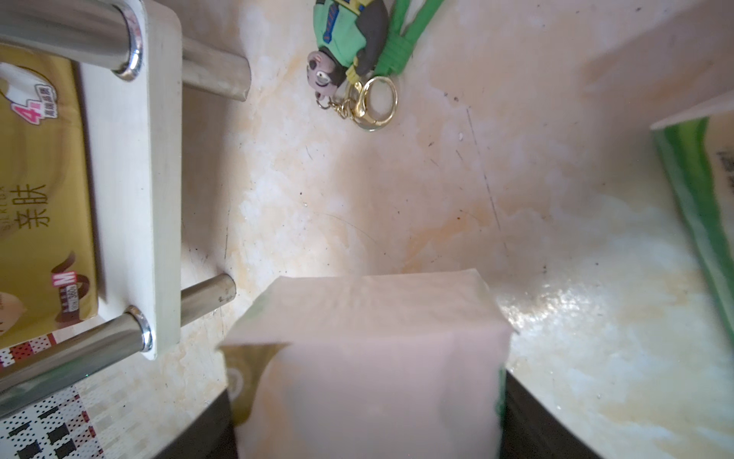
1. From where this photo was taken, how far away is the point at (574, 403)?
131 mm
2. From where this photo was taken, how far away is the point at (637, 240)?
109 mm
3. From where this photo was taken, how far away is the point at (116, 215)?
159 mm
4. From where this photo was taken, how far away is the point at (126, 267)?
166 mm
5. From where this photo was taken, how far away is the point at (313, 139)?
166 mm
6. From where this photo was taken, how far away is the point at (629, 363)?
118 mm
